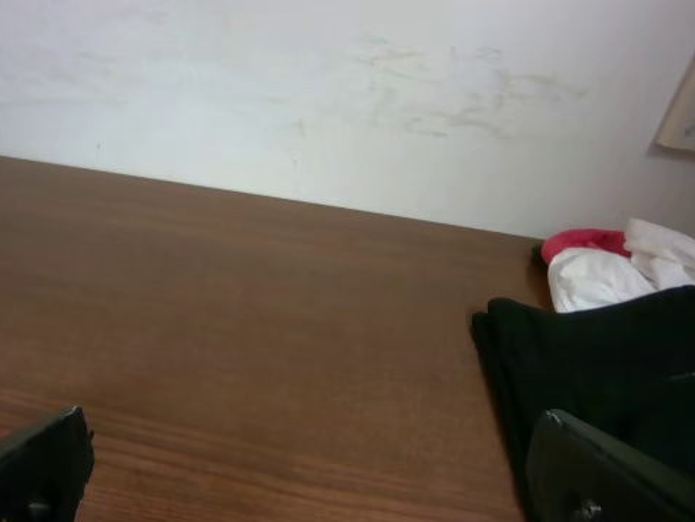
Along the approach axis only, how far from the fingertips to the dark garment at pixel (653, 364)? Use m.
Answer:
0.230 metres forward.
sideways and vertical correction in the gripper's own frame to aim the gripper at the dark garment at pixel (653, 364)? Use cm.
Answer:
The gripper should go 26.9 centimetres to the right and 15.7 centimetres down.
